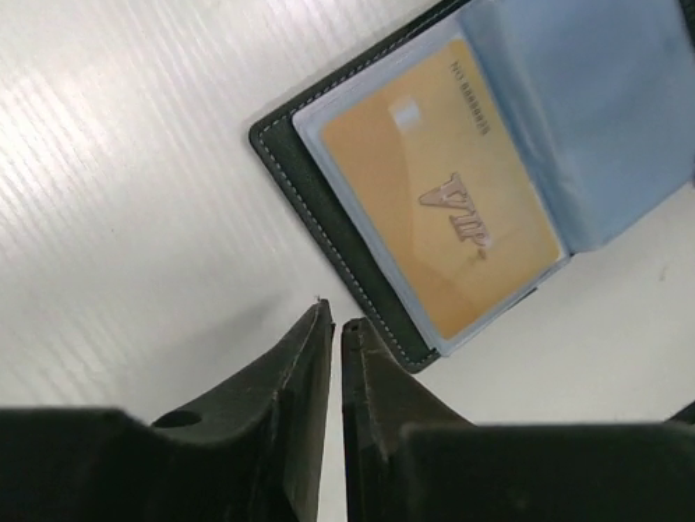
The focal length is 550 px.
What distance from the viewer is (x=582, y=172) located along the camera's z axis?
0.185 meters

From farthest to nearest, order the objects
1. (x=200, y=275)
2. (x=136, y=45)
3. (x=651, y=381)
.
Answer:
(x=651, y=381)
(x=200, y=275)
(x=136, y=45)

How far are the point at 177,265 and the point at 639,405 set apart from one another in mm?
202

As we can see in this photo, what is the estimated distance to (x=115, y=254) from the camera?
0.537 ft

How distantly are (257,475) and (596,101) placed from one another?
0.546ft

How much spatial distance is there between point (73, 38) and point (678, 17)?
0.195 meters

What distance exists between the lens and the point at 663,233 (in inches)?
8.49

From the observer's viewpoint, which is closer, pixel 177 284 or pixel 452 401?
pixel 177 284

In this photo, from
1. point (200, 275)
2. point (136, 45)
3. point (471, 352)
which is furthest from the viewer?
point (471, 352)

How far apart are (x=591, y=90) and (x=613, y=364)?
115 mm

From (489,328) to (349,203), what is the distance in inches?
3.00

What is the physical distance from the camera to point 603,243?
196 millimetres

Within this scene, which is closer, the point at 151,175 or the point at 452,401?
the point at 151,175

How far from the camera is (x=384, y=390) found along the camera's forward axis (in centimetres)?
9.1

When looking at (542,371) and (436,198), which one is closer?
(436,198)

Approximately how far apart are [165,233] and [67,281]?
3.1 cm

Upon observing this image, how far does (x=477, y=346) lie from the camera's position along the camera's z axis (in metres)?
0.205

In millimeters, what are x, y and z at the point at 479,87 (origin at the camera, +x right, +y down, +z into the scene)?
(42, -55, 171)

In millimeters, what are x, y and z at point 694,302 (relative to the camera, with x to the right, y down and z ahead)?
(148, 18, 229)

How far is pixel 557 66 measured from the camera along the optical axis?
17.4 centimetres

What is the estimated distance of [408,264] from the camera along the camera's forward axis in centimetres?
18.1

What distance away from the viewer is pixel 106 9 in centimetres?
14.8

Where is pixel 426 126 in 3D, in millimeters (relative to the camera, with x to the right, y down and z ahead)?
(25, -42, 170)
